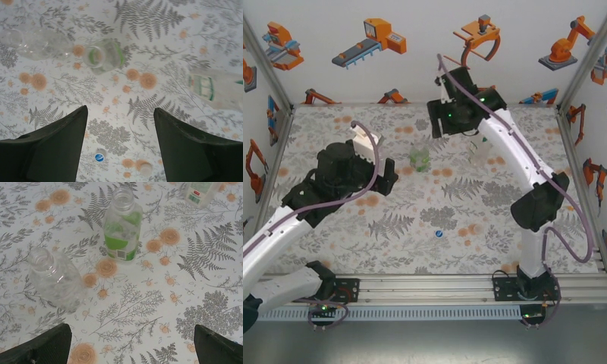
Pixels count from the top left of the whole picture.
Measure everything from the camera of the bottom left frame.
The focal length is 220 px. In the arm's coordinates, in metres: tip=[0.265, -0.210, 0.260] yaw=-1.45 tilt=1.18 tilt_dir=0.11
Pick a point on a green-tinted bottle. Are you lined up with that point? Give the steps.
Green-tinted bottle: pixel (122, 226)
Spot straight below the gripper: (127, 354)
Gap right in the picture ≈ -0.010 m
Gap up in the picture ≈ 0.172 m
Picture right, in the arm's axes = (cos(yaw), sin(yaw)) = (cos(-1.45), sin(-1.45)) = (0.121, -0.993)
Picture up, in the arm's axes = (-sin(yaw), cos(yaw)) = (0.993, 0.121)
Move = gap right * picture right + gap up * picture up = -0.010 * (0.121, -0.993) + 0.172 * (0.993, 0.121) = (0.170, 0.031) m
Target = tip + move = (0.265, -0.210) + (0.170, 0.031) = (0.435, -0.179) m
Distance to move = sqrt(0.170^2 + 0.031^2) = 0.173 m
Lined up (within 0.02 m)? 0.173 >= 0.02, so no
